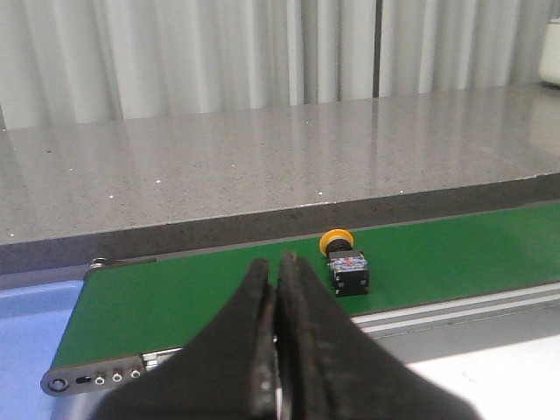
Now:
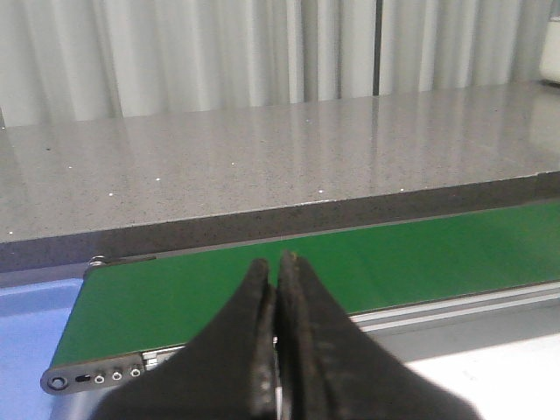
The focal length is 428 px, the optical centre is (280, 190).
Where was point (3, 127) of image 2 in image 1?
[3, 129]
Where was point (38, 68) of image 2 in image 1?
[39, 71]
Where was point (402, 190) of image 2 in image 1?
[401, 192]
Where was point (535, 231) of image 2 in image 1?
[534, 233]
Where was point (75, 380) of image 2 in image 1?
[76, 381]
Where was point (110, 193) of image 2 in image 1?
[111, 195]
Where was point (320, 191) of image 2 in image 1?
[320, 193]
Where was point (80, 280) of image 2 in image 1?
[81, 282]
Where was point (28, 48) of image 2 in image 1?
[29, 51]
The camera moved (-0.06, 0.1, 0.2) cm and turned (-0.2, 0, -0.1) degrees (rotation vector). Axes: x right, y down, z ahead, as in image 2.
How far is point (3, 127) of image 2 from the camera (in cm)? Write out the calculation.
In image 1: (3, 129)
Lens distortion: small
Corrected for the turn = (3, 129) rotated by (0.2, 0, 0.1) degrees = (3, 127)
Shift in x = 3 - 3 = 0 px, too small to triangulate
Estimated depth ≈ 109.0 cm
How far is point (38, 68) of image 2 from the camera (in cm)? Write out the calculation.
In image 1: (39, 71)
Lens distortion: small
Corrected for the turn = (39, 71) rotated by (0.2, 0, 0.1) degrees = (39, 69)
Shift in x = 39 - 38 = 1 px, too small to triangulate
Estimated depth ≈ 106.1 cm
